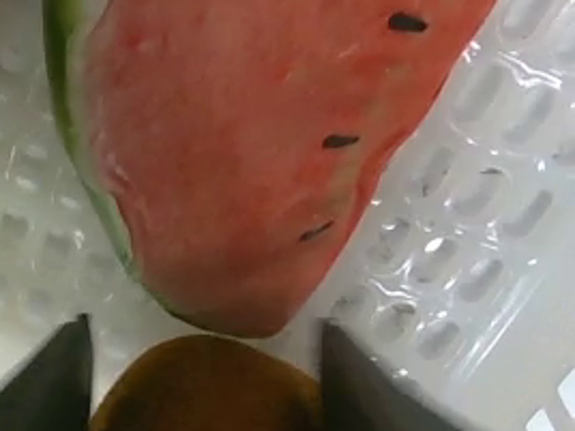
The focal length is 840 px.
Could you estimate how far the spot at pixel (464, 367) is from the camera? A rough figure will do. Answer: ~0.17m
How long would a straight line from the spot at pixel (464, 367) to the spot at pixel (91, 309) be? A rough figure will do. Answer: ~0.08m
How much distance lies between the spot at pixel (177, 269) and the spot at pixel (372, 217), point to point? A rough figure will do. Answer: ~0.05m
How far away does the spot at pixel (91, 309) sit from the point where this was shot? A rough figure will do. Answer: ~0.17m
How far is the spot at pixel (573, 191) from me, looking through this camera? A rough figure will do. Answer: ~0.15m
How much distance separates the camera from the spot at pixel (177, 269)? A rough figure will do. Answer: ~0.12m
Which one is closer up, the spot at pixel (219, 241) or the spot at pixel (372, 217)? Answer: the spot at pixel (219, 241)
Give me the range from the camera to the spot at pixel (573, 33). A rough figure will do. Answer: ~0.13m
